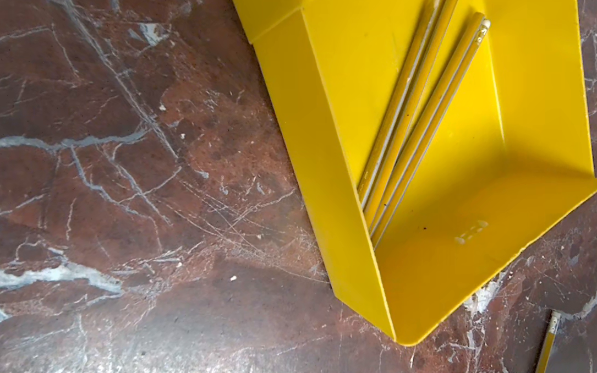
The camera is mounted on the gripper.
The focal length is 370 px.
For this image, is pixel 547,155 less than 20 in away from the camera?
Yep.
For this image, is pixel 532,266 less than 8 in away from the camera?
Nope.
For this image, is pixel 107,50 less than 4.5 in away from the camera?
Nope.
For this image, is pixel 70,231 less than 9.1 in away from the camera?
Yep.
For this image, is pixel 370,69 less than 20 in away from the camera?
Yep.
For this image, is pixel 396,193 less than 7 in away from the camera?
Nope.
